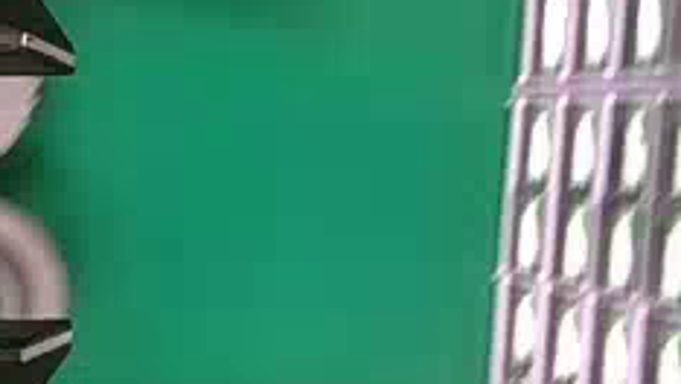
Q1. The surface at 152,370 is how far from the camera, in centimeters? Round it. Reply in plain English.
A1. The z-distance from the camera to the surface at 152,370 is 38 cm.

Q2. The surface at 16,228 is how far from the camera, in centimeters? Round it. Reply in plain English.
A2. The z-distance from the camera to the surface at 16,228 is 28 cm.

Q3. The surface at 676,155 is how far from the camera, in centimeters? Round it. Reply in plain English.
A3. The z-distance from the camera to the surface at 676,155 is 46 cm.

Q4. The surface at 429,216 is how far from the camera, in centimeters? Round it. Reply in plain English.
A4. The z-distance from the camera to the surface at 429,216 is 52 cm.

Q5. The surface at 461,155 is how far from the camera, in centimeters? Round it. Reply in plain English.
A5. The z-distance from the camera to the surface at 461,155 is 54 cm.

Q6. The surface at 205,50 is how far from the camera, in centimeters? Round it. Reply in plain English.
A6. The z-distance from the camera to the surface at 205,50 is 39 cm.

